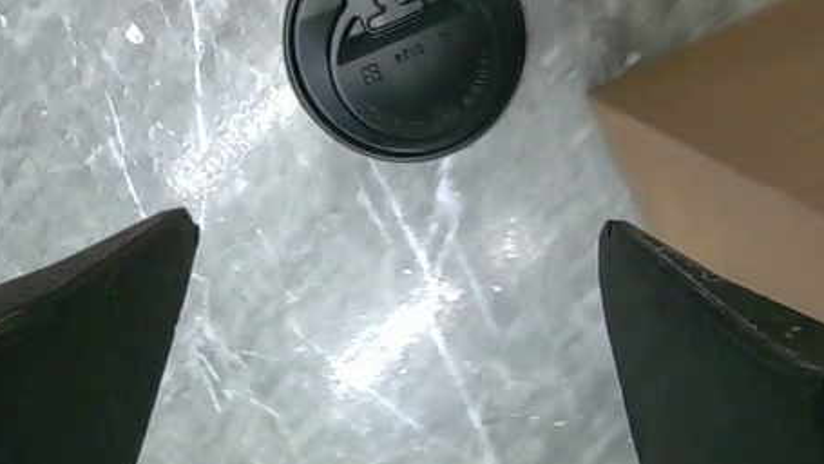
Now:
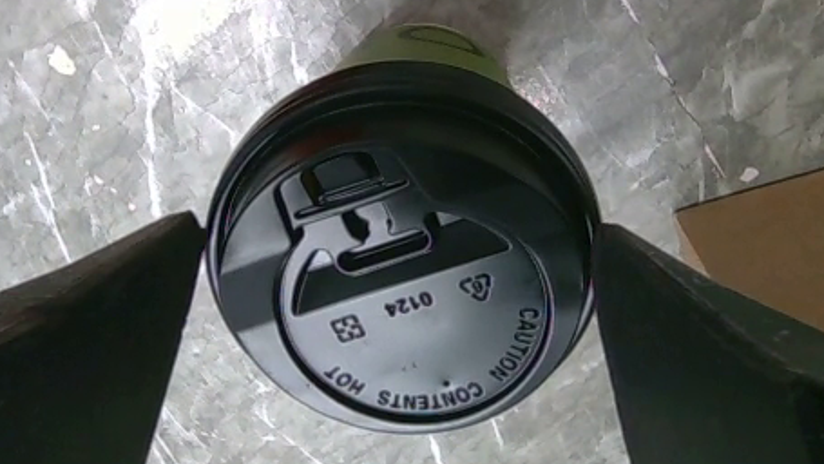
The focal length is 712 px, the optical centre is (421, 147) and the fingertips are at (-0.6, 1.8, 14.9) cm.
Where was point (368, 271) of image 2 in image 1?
[384, 34]
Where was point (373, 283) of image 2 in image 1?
[387, 41]
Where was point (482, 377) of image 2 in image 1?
[456, 103]
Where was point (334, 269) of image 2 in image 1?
[363, 32]
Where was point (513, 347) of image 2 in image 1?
[474, 82]
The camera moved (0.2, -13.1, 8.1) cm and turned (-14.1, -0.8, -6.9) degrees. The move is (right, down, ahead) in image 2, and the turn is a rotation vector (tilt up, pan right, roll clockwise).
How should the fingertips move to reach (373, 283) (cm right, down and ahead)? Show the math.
In image 1: (387, 41)
Lens distortion: small
Corrected for the turn = (387, 41) rotated by (14.1, 0.8, 6.9) degrees = (420, -151)
Parallax in y = -151 - 283 = -434 px
Pixels from centre = -151 - 147 = -298 px
Depth = (focal length × move down - pixels from centre × move ahead) / parallax = (712 × (-13.1) - (-298) × 8.1) / (-434) = (-9327.2 - (-2413.8)) / (-434) = -6913.4 / (-434) = 15.9 cm
Right of the camera = (x - centre x) × depth / focal length = (373 - 421) × 15.9 / 712 = -1.1 cm
Down from the camera = (y - centre y) × depth / focal length = (283 - 147) × 15.9 / 712 = 3.0 cm
Offset = (right, down, depth) - fingertips = (-1.1, 3.0, 15.9) - (-0.6, 1.8, 14.9) = (-0.5, 1.2, 1.0) cm
Between the fingers? maybe
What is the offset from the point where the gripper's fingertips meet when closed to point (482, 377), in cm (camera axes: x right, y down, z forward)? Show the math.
In image 1: (456, 103)
Lens distortion: small
Corrected for the turn = (456, 103) rotated by (14.1, 0.8, 6.9) degrees = (484, -74)
Parallax in y = -74 - 377 = -451 px
Pixels from centre = -74 - 147 = -221 px
Depth = (focal length × move down - pixels from centre × move ahead) / parallax = (712 × (-13.1) - (-221) × 8.1) / (-451) = (-9327.2 - (-1790.1)) / (-451) = -7537.1 / (-451) = 16.7 cm
Right of the camera = (x - centre x) × depth / focal length = (482 - 421) × 16.7 / 712 = 1.4 cm
Down from the camera = (y - centre y) × depth / focal length = (377 - 147) × 16.7 / 712 = 5.4 cm
Offset = (right, down, depth) - fingertips = (1.4, 5.4, 16.7) - (-0.6, 1.8, 14.9) = (2.0, 3.6, 1.8) cm
Between the fingers? no
